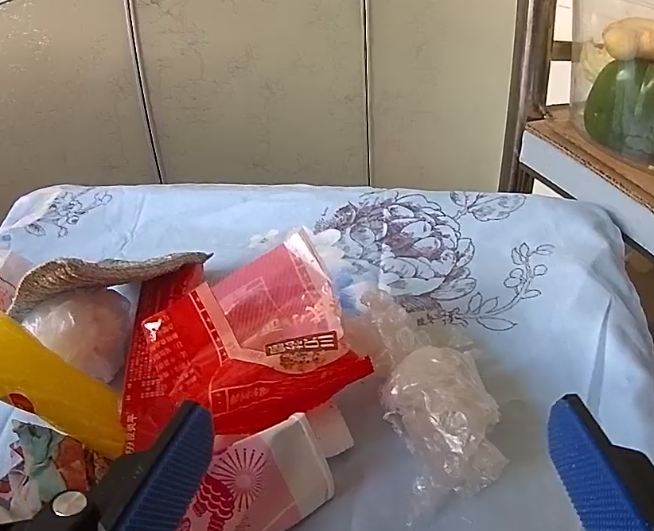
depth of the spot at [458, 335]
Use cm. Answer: Close to 26.2 centimetres.
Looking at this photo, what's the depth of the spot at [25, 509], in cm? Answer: It's roughly 14.5 centimetres from the lens.
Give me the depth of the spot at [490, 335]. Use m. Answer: It's about 0.259 metres away.
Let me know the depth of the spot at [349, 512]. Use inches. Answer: Estimated at 7.3 inches.
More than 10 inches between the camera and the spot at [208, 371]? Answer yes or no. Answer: no
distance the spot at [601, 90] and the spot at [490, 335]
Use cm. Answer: Approximately 24.1 centimetres.
